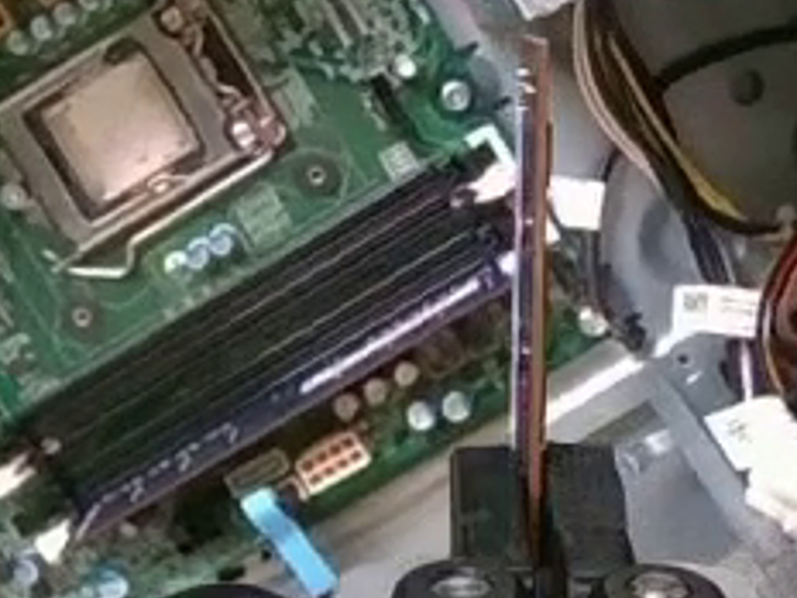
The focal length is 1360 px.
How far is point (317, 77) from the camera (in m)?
0.37
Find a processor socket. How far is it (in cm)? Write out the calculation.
Position in the image: (159, 115)
Opposite edges: (37, 204), (245, 63)
Size in the image = sqrt((245 - 37)^2 + (204 - 63)^2) = 251 px
True size: about 6.8 cm
Depth = focal length * true size / size in the image = 1360 * 6.8 / 251 = 36.8 cm
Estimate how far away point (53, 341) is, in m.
0.37
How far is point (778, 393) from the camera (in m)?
0.35
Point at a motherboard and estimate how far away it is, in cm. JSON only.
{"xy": [5, 163], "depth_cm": 36.6}
